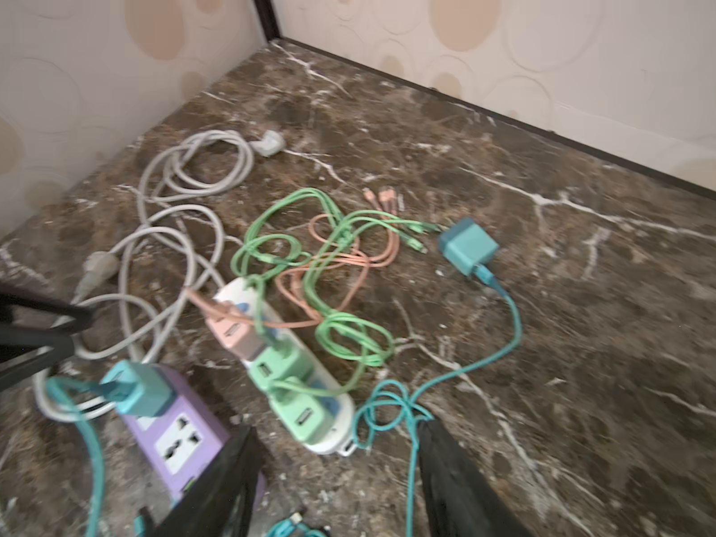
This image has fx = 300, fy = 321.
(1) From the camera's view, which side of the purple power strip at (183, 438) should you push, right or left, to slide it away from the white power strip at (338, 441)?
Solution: right
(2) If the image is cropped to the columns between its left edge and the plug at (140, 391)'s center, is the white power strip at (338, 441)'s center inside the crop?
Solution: no
